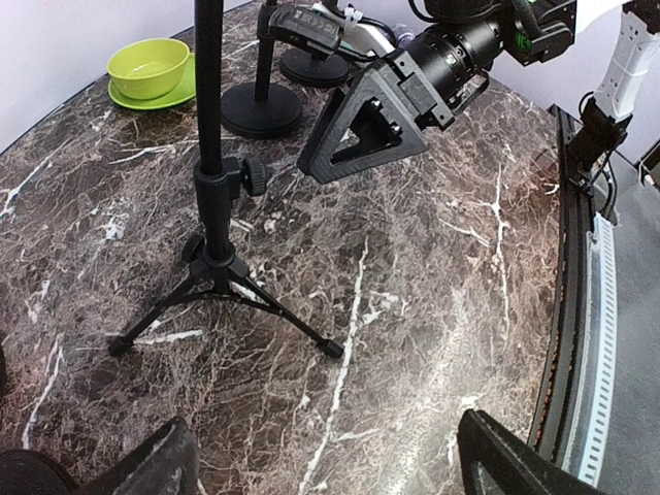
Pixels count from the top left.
true distance the point at 461,300 to the point at 166,171: 34.1 centimeters
the point at 411,19 camera range: 67.9 centimeters
real distance the point at 411,19 to the point at 599,395: 80.4 centimeters
the point at 166,171 depth estimate: 35.6 centimeters
nearer item, the point at 171,371 vs the point at 461,300: the point at 171,371
viewer distance to the point at 599,395: 30.3 centimeters
